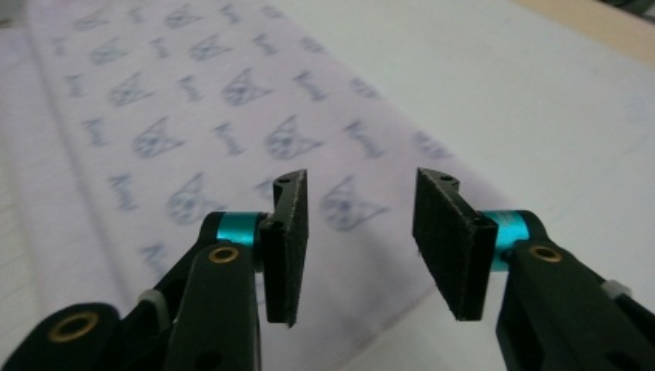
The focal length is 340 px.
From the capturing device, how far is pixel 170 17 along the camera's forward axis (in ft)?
0.92

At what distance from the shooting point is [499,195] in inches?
6.78

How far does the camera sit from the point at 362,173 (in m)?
0.18

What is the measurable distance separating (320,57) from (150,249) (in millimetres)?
163

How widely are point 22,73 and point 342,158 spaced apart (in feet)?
0.88

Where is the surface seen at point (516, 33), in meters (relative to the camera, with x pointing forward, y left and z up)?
(0.235, -0.134, 0.107)

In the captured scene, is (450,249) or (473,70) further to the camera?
(473,70)

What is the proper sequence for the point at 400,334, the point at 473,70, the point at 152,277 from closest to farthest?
the point at 400,334 < the point at 152,277 < the point at 473,70

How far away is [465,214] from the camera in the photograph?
7.8 centimetres

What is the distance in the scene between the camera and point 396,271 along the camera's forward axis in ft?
0.52

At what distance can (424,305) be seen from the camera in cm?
14.8

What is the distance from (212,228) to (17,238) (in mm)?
176

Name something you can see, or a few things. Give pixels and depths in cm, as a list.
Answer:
- cloth [192,122]: 21.6 cm

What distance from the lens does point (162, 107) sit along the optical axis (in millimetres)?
225

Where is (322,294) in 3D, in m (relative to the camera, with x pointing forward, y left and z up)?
(0.154, 0.002, -0.050)

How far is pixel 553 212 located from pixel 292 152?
0.14 m

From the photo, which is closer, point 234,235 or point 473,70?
point 234,235

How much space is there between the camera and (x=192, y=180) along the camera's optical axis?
19.3 cm
